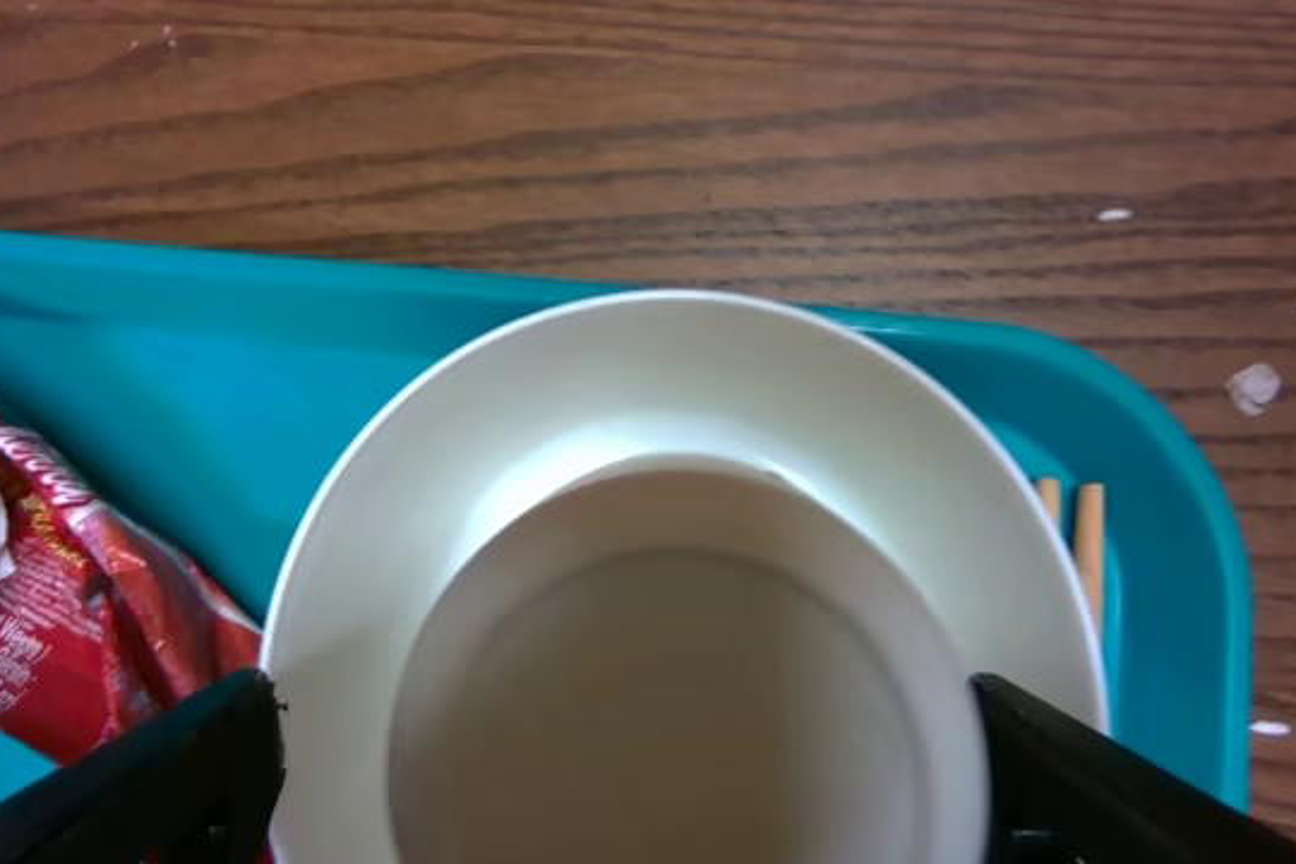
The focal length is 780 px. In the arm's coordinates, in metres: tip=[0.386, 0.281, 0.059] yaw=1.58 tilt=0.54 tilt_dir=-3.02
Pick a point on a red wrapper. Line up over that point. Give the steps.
Red wrapper: pixel (104, 632)
Where the gripper would land: (621, 678)
Error right in the image ≈ -0.096 m
Error up in the image ≈ 0.002 m
Image right, in the arm's axes = (cos(yaw), sin(yaw)) = (cos(1.58), sin(1.58)) = (-0.009, 1.000)
Image up, in the arm's axes = (-sin(yaw), cos(yaw)) = (-1.000, -0.009)
Move = error right × image right + error up × image up = -0.096 × (-0.009, 1.000) + 0.002 × (-1.000, -0.009) = (-0.001, -0.096) m
New position = tip + move = (0.386, 0.281) + (-0.001, -0.096) = (0.385, 0.185) m
Length of the move = √((-0.001)² + (-0.096)²) = 0.096 m
Lined up before moving (within 0.02 m)? 0.096 ≥ 0.02, so no
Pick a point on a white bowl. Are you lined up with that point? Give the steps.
White bowl: pixel (649, 373)
Where the gripper would land: (621, 678)
Error right in the image ≈ 0.004 m
Error up in the image ≈ 0.046 m
Image right, in the arm's axes = (cos(yaw), sin(yaw)) = (cos(1.58), sin(1.58)) = (-0.009, 1.000)
Image up, in the arm's axes = (-sin(yaw), cos(yaw)) = (-1.000, -0.009)
Move = error right × image right + error up × image up = 0.004 × (-0.009, 1.000) + 0.046 × (-1.000, -0.009) = (-0.046, 0.004) m
New position = tip + move = (0.386, 0.281) + (-0.046, 0.004) = (0.340, 0.285) m
Length of the move = √((-0.046)² + 0.004²) = 0.046 m
Lined up (within 0.02 m)? 0.046 ≥ 0.02, so no
